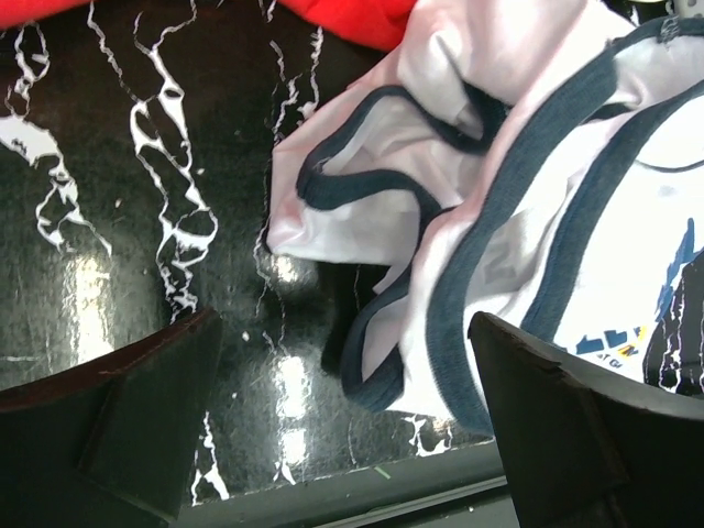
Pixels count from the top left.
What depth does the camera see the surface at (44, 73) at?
18.2 centimeters

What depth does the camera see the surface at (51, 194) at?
18.4 centimeters

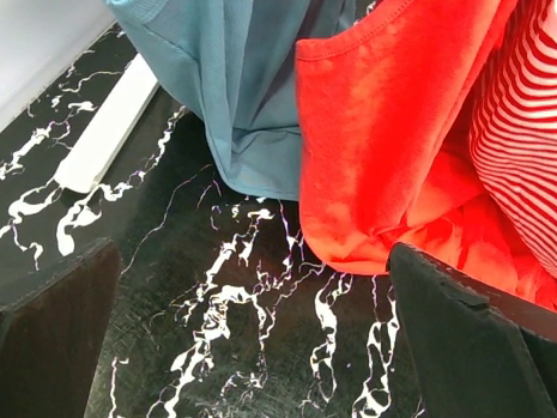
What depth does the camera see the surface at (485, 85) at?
33.4 centimeters

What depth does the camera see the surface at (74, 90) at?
41.8 centimeters

